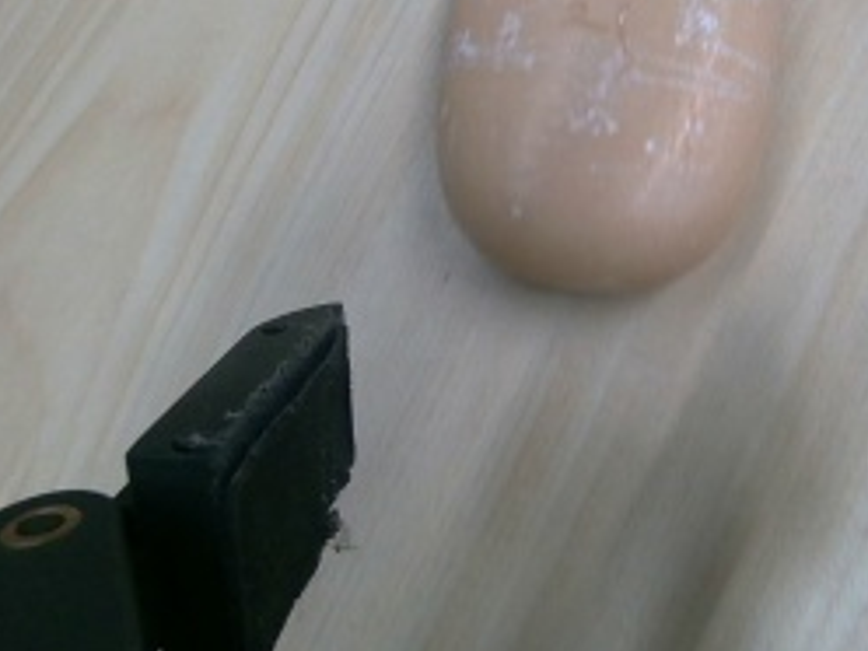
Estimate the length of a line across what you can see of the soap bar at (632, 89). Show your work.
Actual size: about 5.5 cm
Edges: (442, 89), (771, 89)
Apparent size = 771 - 442 = 329 px
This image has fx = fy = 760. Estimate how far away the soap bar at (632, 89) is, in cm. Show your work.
Depth = focal length * actual size / apparent size = 760 * 5.5 / 329 = 12.7 cm
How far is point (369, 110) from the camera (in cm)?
15.2
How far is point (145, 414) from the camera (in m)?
0.145
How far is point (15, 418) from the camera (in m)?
0.148
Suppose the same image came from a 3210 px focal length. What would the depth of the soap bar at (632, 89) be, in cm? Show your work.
Depth = focal length * actual size / apparent size = 3210 * 5.5 / 329 = 53.7 cm
